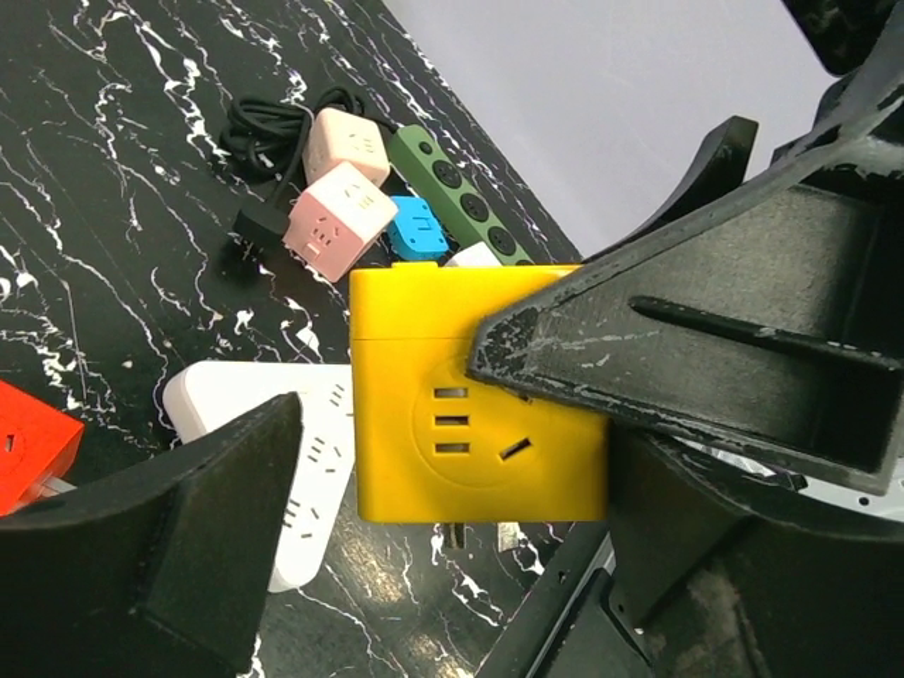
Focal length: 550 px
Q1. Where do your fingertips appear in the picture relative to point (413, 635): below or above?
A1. above

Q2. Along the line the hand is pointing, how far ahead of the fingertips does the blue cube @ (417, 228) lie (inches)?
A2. 13.3in

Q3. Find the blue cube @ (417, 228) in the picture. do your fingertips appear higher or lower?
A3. lower

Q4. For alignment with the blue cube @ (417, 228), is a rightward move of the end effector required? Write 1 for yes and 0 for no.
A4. 0

